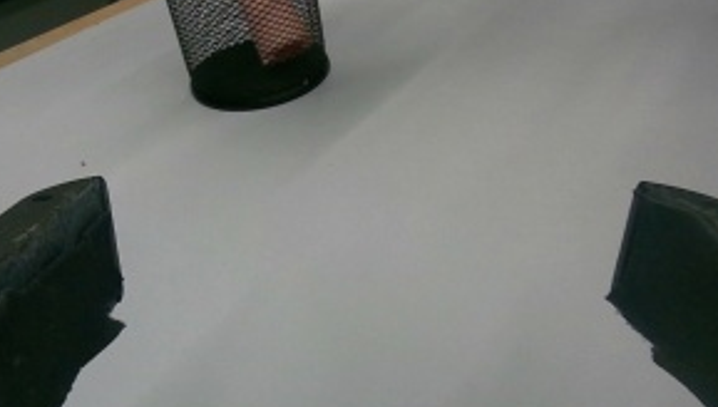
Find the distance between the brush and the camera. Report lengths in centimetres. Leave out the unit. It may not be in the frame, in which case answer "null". null
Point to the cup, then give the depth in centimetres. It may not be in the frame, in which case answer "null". x=249, y=16, 27.0 centimeters
